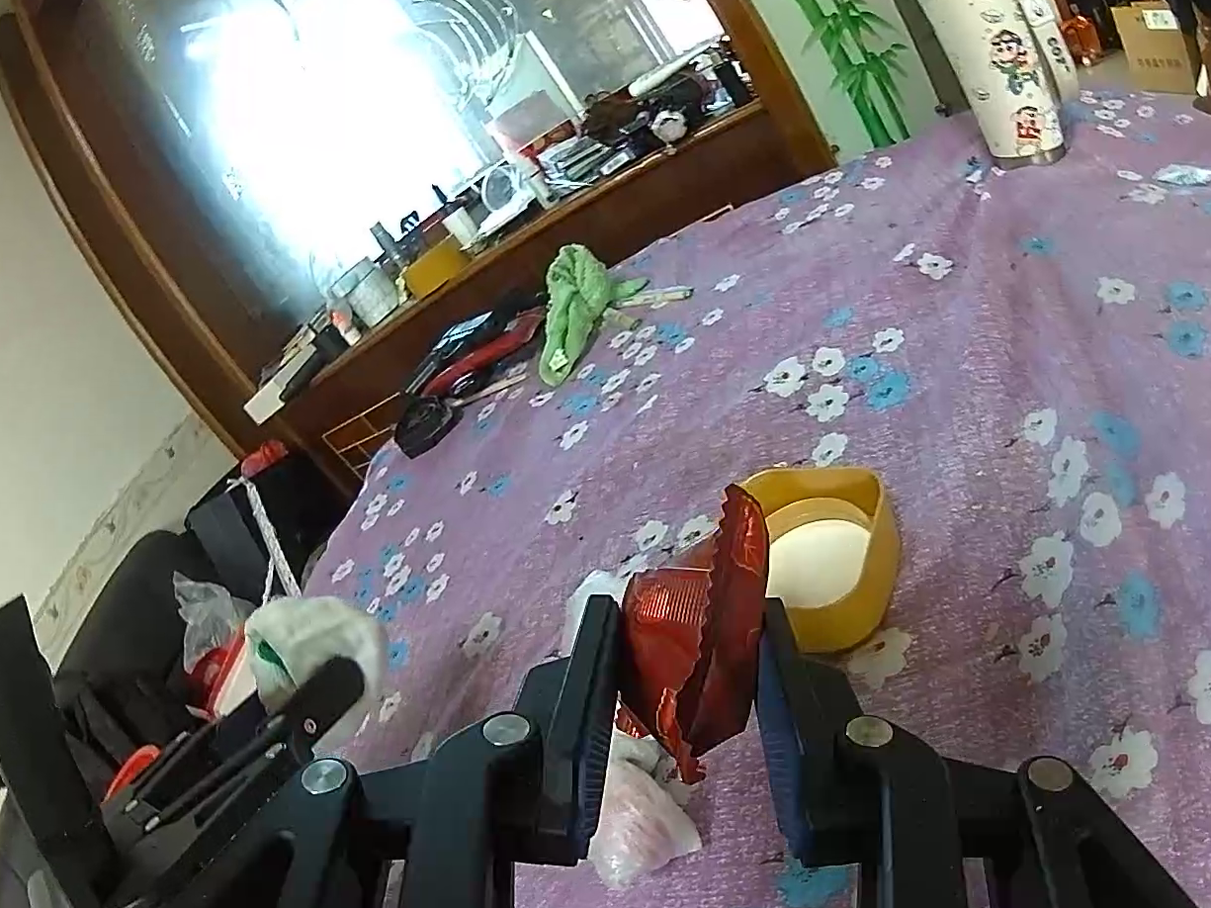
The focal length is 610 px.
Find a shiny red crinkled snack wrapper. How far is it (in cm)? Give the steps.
Location: (691, 619)
Edges: (623, 624), (758, 639)
Span in the image = √((758 - 623)² + (639 - 624)²) = 136 px
Actual span ≈ 2.4 cm
Distance from the camera = focal length · actual span / span in the image = 610 · 2.4 / 136 = 10.8 cm
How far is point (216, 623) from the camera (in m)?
0.937
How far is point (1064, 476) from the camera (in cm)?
19.1
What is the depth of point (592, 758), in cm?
7.7
